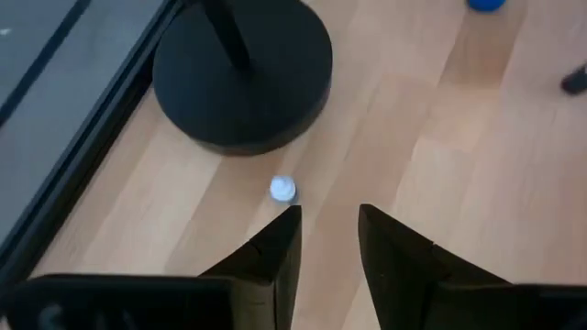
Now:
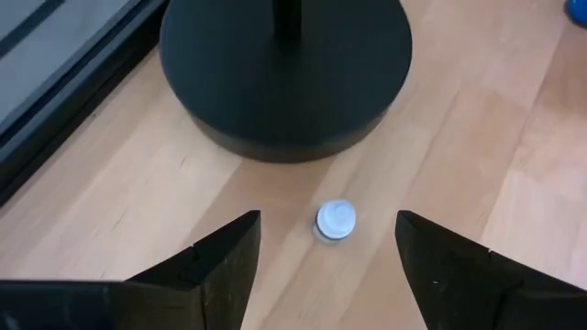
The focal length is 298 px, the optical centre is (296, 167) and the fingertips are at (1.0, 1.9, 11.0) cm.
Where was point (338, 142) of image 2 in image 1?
[287, 135]
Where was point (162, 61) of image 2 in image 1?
[157, 97]
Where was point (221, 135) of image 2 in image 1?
[205, 142]
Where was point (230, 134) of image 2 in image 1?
[211, 142]
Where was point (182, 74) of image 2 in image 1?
[173, 104]
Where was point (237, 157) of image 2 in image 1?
[218, 156]
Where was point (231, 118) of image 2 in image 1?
[210, 130]
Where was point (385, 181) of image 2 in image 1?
[325, 159]
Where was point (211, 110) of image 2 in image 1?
[196, 126]
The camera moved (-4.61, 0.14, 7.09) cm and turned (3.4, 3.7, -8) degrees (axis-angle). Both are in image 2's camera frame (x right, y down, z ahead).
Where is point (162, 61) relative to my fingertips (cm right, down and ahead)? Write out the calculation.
Match in image 1: (157, 97)
Lens distortion: small
Corrected for the turn = (157, 97) rotated by (-3.4, -3.7, 8) degrees = (145, 93)
Shift in y = 93 - 61 = 32 px
Pixels from centre = 93 - 167 = -74 px
Depth = (focal length * move down - pixels from centre * move ahead) / shift = (298 * 0.14 - (-74) * 7.09) / 32 = (41.72 - (-524.66)) / 32 = 566.38 / 32 = 17.7 cm
Right of the camera = (x - centre x) * depth / focal length = (162 - 296) * 17.7 / 298 = -8.0 cm
Down from the camera = (y - centre y) * depth / focal length = (61 - 167) * 17.7 / 298 = -6.3 cm
From the fingertips = (right, down, depth) - fingertips = (-8.0, -6.3, 17.7) - (1.0, 1.9, 11.0) = (-9.0, -8.2, 6.7) cm
Between the fingers? no
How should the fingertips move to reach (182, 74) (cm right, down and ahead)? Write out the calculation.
Match in image 1: (173, 104)
Lens distortion: small
Corrected for the turn = (173, 104) rotated by (-3.4, -3.7, 8) degrees = (161, 103)
Shift in y = 103 - 74 = 29 px
Pixels from centre = 103 - 167 = -64 px
Depth = (focal length * move down - pixels from centre * move ahead) / shift = (298 * 0.14 - (-64) * 7.09) / 29 = (41.72 - (-453.76)) / 29 = 495.48 / 29 = 17.1 cm
Right of the camera = (x - centre x) * depth / focal length = (182 - 296) * 17.1 / 298 = -6.5 cm
Down from the camera = (y - centre y) * depth / focal length = (74 - 167) * 17.1 / 298 = -5.3 cm
From the fingertips = (right, down, depth) - fingertips = (-6.5, -5.3, 17.1) - (1.0, 1.9, 11.0) = (-7.5, -7.2, 6.1) cm
Between the fingers? no
